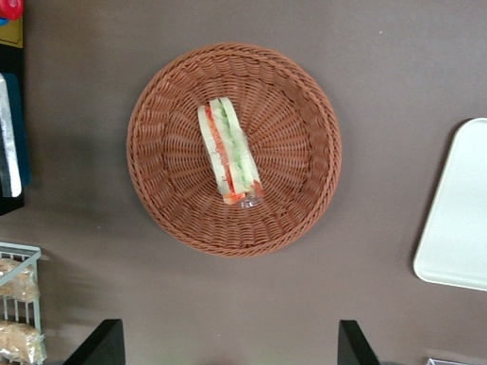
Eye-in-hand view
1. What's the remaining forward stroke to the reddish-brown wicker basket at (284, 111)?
Approximately 384 mm.
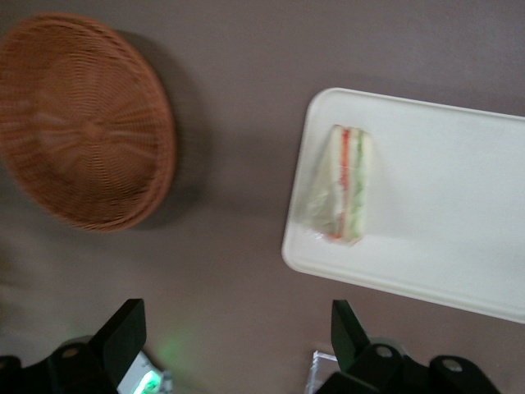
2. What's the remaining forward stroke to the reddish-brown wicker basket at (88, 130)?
Approximately 338 mm.
